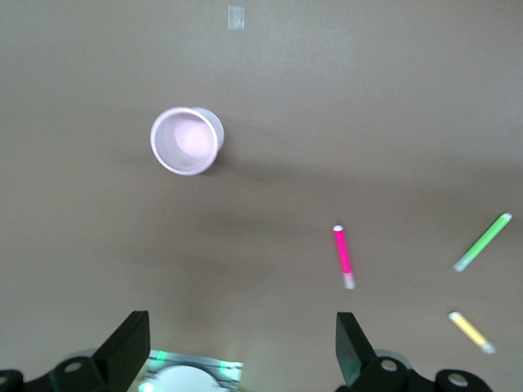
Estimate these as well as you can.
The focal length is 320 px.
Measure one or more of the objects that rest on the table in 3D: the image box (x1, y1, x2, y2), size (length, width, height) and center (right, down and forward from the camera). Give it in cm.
white cup: [150, 107, 225, 176], [9.4, 9.0, 9.5], [-10.3, -8.8, 47.5] cm

